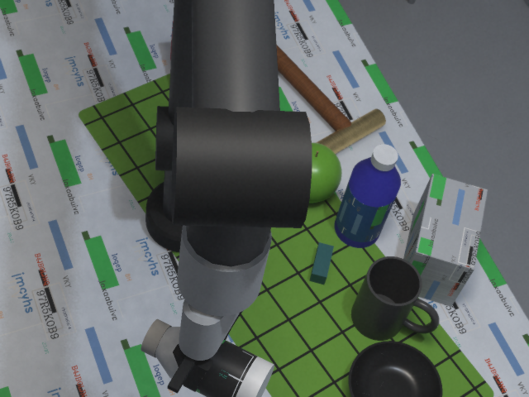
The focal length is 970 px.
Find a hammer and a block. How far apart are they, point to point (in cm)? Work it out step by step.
Hammer: pixel (329, 109), depth: about 135.9 cm
Block: pixel (321, 263), depth: about 122.6 cm
Gap across the image: about 20.6 cm
Depth gap = 135.9 - 122.6 = 13.3 cm
Straight-line distance = sqrt(gap across the image^2 + depth gap^2) = sqrt(20.6^2 + 13.3^2) = 24.5 cm
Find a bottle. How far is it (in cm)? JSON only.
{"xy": [226, 369], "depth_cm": 79.2}
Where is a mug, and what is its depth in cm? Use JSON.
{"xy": [393, 289], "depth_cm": 120.8}
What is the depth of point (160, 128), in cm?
107.0
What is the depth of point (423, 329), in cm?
117.4
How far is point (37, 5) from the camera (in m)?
1.431
